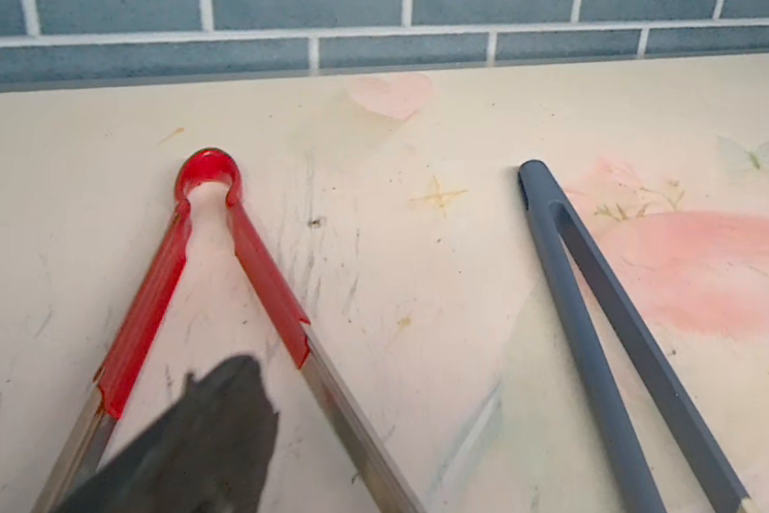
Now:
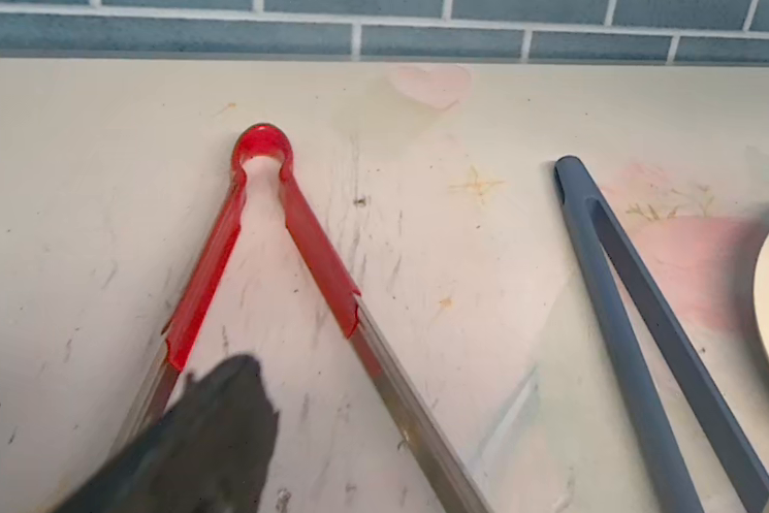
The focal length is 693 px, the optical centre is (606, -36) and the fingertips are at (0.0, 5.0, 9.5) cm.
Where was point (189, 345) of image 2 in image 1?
[129, 387]
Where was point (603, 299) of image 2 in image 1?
[568, 307]
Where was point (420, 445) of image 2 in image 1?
[373, 478]
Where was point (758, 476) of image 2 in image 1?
[728, 482]
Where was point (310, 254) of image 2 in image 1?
[259, 282]
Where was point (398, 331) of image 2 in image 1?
[352, 357]
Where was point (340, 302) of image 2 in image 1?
[289, 331]
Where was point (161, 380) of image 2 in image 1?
[94, 430]
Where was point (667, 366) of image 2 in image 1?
[635, 372]
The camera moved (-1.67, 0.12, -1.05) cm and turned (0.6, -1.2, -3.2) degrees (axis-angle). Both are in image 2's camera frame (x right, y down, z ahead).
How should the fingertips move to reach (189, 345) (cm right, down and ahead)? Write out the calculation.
In image 1: (129, 387)
Lens distortion: small
With the camera's turn undone = (129, 387) rotated by (-0.6, 1.2, 3.2) degrees = (124, 364)
Shift in x = 124 − 189 = -65 px
Pixels from centre = 124 − 606 = -482 px
Depth = (focal length × move right − pixels from centre × move ahead) / shift = (693 × (-1.67) − (-482) × (-1.05)) / (-65) = (-1157.31 − 506.1) / (-65) = -1663.41 / (-65) = 25.6 cm
Right of the camera ≈ -15.4 cm
Down from the camera ≈ 13.0 cm
From the fingertips = (right, down, depth) − fingertips = (-15.4, 13.0, 25.6) − (0.0, 5.0, 9.5) = (-15.4, 8.0, 16.1) cm
Between the fingers? no
